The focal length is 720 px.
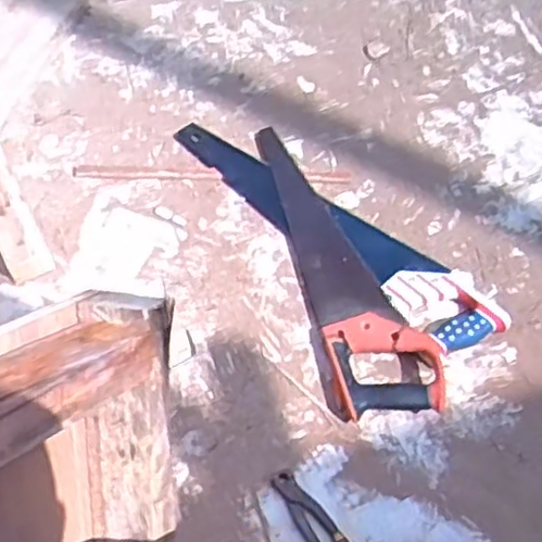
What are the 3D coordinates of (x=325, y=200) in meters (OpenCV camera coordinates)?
(0.077, -0.100, 1.032)

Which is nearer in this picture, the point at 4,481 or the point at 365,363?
the point at 4,481

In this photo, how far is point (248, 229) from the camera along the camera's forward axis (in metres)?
1.033

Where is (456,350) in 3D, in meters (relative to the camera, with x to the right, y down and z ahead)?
(0.238, 0.102, 0.919)

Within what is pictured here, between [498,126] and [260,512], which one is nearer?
[260,512]

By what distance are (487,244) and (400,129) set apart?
23.8cm

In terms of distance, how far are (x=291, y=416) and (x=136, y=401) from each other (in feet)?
1.186

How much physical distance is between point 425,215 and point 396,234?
1.93 inches

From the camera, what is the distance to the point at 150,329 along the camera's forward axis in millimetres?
535

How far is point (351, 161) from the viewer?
1.105m

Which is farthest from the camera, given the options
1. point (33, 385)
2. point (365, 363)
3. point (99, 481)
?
point (365, 363)

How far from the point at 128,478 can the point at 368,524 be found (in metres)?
0.345

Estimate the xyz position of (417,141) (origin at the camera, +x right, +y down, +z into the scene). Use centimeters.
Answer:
(22.5, -19.8, 111.7)

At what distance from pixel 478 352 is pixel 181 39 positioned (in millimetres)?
723

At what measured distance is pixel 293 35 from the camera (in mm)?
1247

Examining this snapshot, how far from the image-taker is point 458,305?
941 millimetres

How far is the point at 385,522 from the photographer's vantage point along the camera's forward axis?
81.4 centimetres

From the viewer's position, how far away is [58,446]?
556 millimetres

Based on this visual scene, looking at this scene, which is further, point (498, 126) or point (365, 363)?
point (498, 126)

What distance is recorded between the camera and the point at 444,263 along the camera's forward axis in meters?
0.998

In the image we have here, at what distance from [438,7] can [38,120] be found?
2.292 feet

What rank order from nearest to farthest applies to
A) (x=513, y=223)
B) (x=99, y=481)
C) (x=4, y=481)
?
(x=4, y=481)
(x=99, y=481)
(x=513, y=223)

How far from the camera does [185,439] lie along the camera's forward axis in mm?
868
